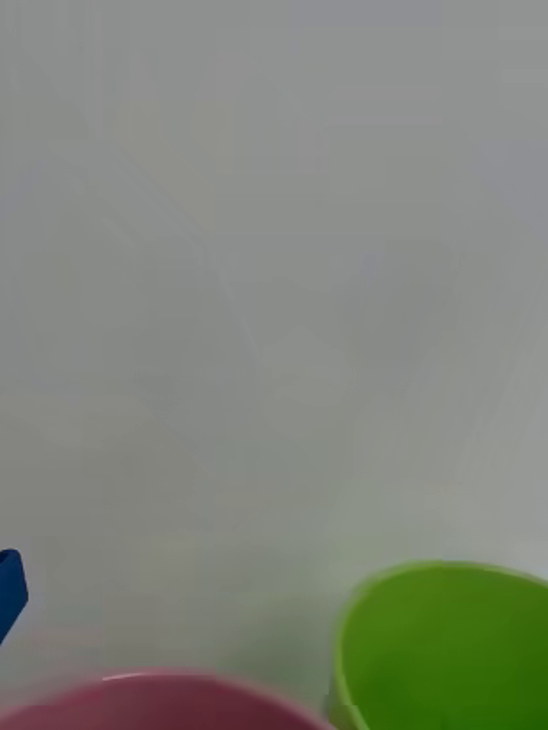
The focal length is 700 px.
**Under 0.62m from the camera, the point at <458, 114>? Reply YES or NO.**
YES

**At what distance from the camera does the point at <197, 172> appear?**
0.259m

**How far does the point at <402, 66> lie from the point of view of this shot?**
0.289m

